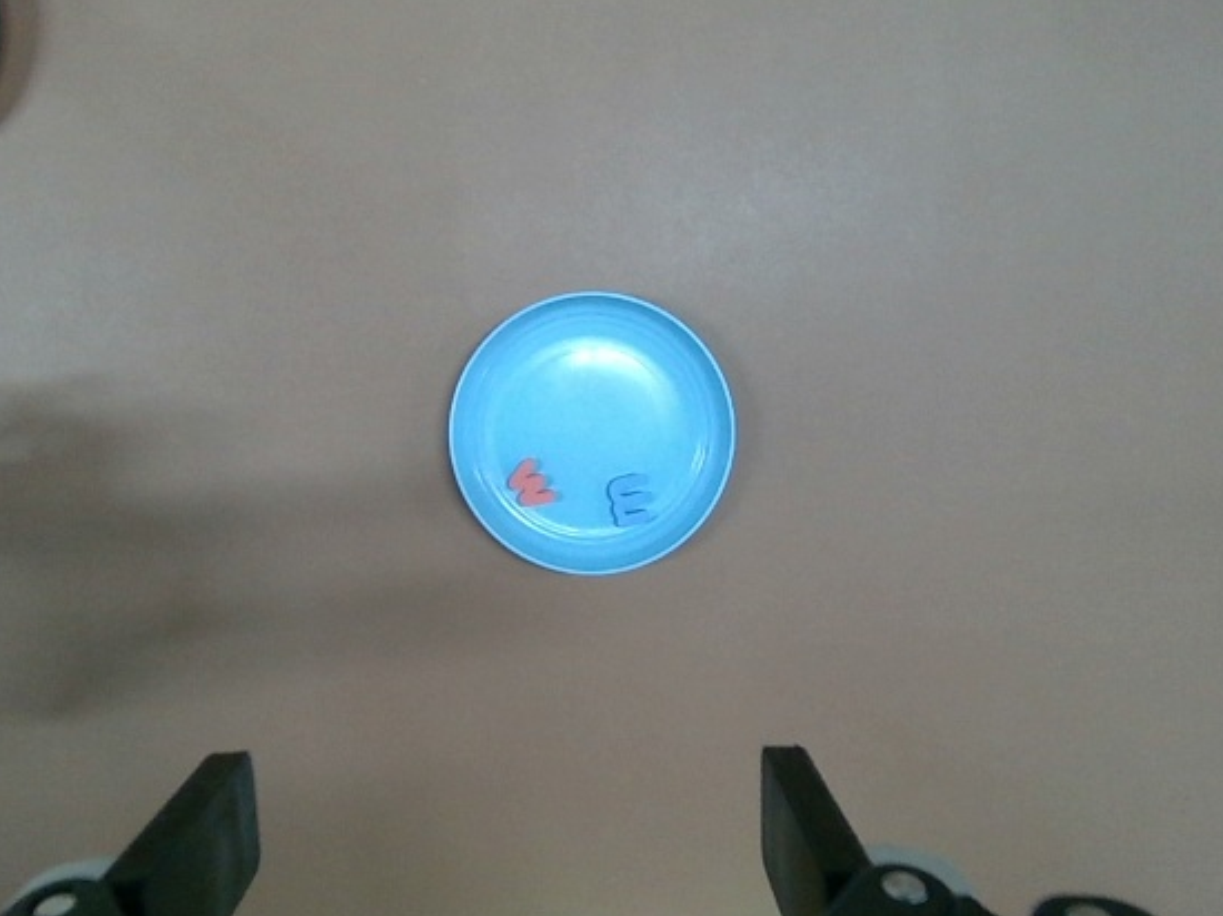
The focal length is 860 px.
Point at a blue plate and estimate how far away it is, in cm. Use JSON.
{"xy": [594, 412], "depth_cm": 61.3}
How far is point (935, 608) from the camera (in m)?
0.64
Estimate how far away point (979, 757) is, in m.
0.65
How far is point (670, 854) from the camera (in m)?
0.67
